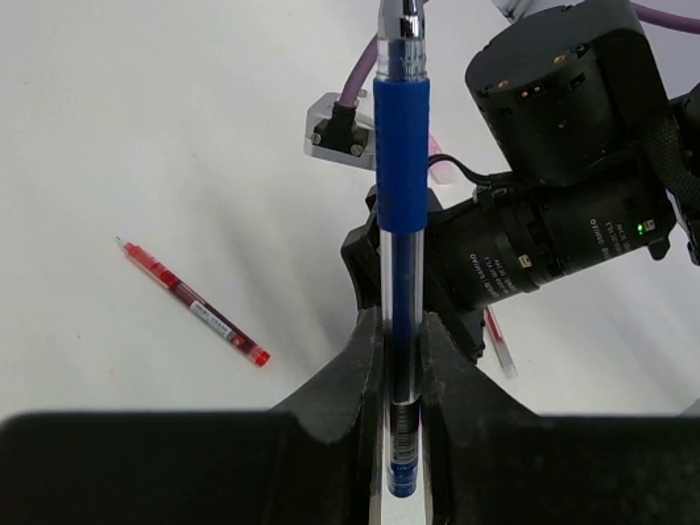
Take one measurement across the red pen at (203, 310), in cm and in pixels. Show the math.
Real size ≈ 12.5 cm
Opposite edges: (117, 238), (266, 362)
Apparent size = sqrt((266 - 117)^2 + (362 - 238)^2) = 194 px
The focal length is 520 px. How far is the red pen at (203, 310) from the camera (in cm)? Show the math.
Depth = focal length * real size / apparent size = 520 * 12.5 / 194 = 33.5 cm
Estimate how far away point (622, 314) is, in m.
0.523
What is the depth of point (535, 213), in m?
0.243
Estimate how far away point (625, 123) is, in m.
0.205
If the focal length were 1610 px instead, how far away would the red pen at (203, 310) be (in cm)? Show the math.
Depth = focal length * real size / apparent size = 1610 * 12.5 / 194 = 103.7 cm
